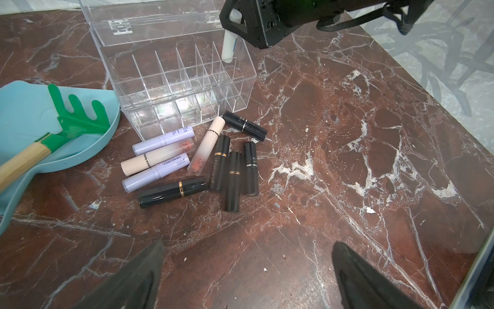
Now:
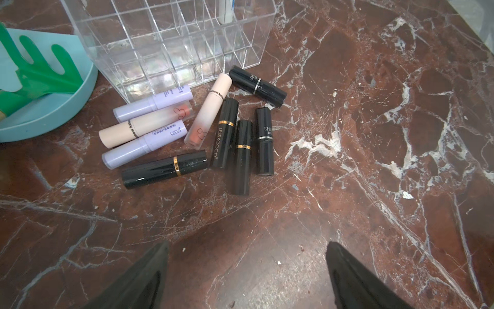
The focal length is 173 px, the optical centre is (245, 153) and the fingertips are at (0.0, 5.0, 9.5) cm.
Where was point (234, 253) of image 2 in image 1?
[227, 262]
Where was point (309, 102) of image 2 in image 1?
[286, 136]
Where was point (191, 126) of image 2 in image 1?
[193, 157]
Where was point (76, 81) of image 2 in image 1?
[104, 125]
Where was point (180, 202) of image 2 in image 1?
[183, 219]
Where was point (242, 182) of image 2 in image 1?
[233, 201]
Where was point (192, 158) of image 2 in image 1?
[193, 182]
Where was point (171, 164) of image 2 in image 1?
[177, 188]
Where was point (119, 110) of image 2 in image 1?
[136, 146]
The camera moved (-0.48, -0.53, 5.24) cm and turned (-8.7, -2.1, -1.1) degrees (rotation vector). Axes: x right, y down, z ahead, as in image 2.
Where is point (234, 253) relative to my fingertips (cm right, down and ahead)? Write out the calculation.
Same point in image 1: (227, 262)
Lens distortion: small, but non-square pixels can throw off triangulation
Depth by eye ≈ 17.7 cm
Right of the camera ≈ -1.2 cm
Down from the camera ≈ 9.6 cm
Offset = (right, down, depth) - fingertips = (-1.2, 9.6, 17.7) - (0.0, 5.0, 9.5) = (-1.2, 4.6, 8.2) cm
Between the fingers? no
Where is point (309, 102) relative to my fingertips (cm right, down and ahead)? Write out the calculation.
Same point in image 1: (286, 136)
Lens distortion: small
Without the rotation = (286, 136) rotated by (8.7, 2.1, 1.1) degrees = (295, 109)
Disparity in x = 295 - 309 = -14 px
Pixels from centre = 295 - 245 = 50 px
Depth = (focal length × move right - pixels from centre × move ahead) / disparity = (173 × (-0.48) - 50 × 5.24) / (-14) = (-83.04 - 262) / (-14) = -345.04 / (-14) = 24.6 cm
Right of the camera ≈ 9.0 cm
Down from the camera ≈ -6.9 cm
Offset = (right, down, depth) - fingertips = (9.0, -6.9, 24.6) - (0.0, 5.0, 9.5) = (9.0, -11.9, 15.1) cm
Between the fingers? no
